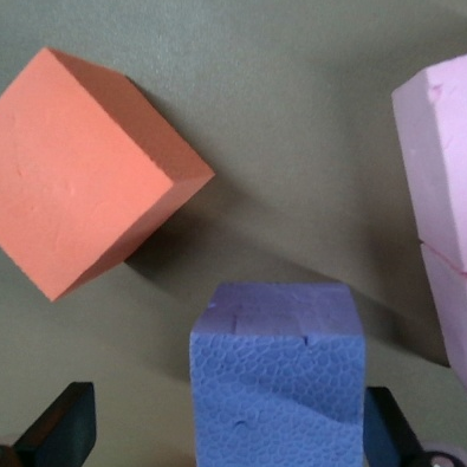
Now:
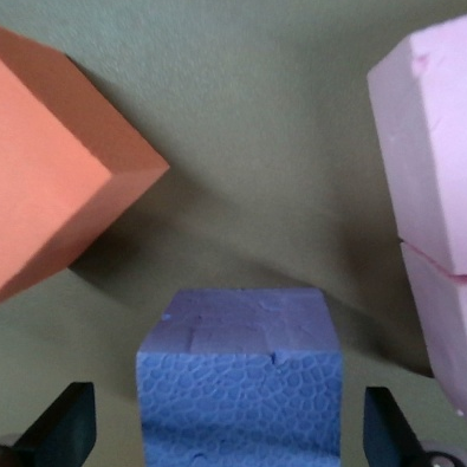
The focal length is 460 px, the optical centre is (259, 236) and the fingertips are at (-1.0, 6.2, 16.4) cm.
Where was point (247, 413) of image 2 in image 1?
[283, 387]
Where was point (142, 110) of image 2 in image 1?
[191, 124]
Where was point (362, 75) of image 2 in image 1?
[387, 93]
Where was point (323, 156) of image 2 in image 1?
[351, 165]
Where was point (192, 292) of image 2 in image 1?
[232, 285]
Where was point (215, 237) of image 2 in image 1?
[254, 236]
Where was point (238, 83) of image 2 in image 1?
[276, 101]
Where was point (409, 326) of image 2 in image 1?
[428, 319]
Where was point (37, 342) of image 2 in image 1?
[98, 325]
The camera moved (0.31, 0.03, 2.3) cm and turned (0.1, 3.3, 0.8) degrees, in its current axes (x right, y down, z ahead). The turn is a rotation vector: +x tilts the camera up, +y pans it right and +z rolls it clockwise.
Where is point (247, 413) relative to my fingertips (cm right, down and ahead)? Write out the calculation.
Match in image 1: (283, 387)
Lens distortion: small
Without the rotation = (283, 387) rotated by (-0.1, -3.3, -0.8) degrees = (259, 388)
Parallax in y = 388 − 413 = -25 px
Pixels from centre = 388 − 236 = 152 px
Depth = (focal length × move down − pixels from centre × move ahead) ÷ parallax = (460 × 0.03 − 152 × 2.3) ÷ (-25) = (13.8 − 349.6) ÷ (-25) = -335.8 ÷ (-25) = 13.4 cm
Right of the camera = (x − centre x) × depth ÷ focal length = (247 − 259) × 13.4 ÷ 460 = -0.3 cm
Down from the camera = (y − centre y) × depth ÷ focal length = (413 − 236) × 13.4 ÷ 460 = 5.2 cm
Offset = (right, down, depth) − fingertips = (-0.3, 5.2, 13.4) − (-1.0, 6.2, 16.4) = (0.7, -1.0, -3.0) cm
Between the fingers? maybe
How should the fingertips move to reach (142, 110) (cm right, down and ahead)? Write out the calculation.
Match in image 1: (191, 124)
Lens distortion: small
Without the rotation = (191, 124) rotated by (-0.1, -3.3, -0.8) degrees = (162, 125)
Parallax in x = 162 − 142 = 20 px
Pixels from centre = 162 − 259 = -97 px
Depth = (focal length × move right − pixels from centre × move ahead) ÷ parallax = (460 × 0.31 − (-97) × 2.3) ÷ 20 = (142.6 − (-223.1)) ÷ 20 = 365.7 ÷ 20 = 18.3 cm
Right of the camera = (x − centre x) × depth ÷ focal length = (142 − 259) × 18.3 ÷ 460 = -4.7 cm
Down from the camera = (y − centre y) × depth ÷ focal length = (110 − 236) × 18.3 ÷ 460 = -5.0 cm
Offset = (right, down, depth) − fingertips = (-4.7, -5.0, 18.3) − (-1.0, 6.2, 16.4) = (-3.7, -11.2, 1.9) cm
Between the fingers? no
